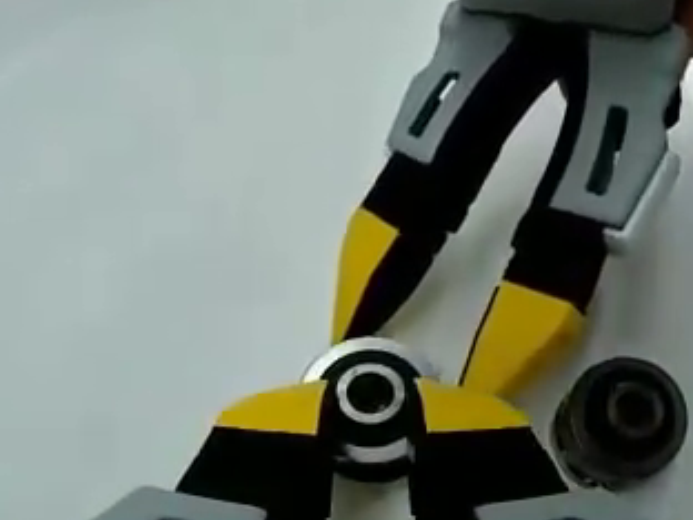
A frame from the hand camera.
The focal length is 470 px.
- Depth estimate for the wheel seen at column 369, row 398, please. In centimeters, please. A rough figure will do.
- about 14 cm
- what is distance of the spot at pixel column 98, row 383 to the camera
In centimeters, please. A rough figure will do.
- about 16 cm
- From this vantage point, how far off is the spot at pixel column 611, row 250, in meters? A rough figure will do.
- about 0.11 m
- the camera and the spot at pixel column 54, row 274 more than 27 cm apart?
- no
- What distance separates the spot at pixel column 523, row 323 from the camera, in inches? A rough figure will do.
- about 4 in
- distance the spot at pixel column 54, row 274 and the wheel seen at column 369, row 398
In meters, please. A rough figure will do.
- about 0.15 m
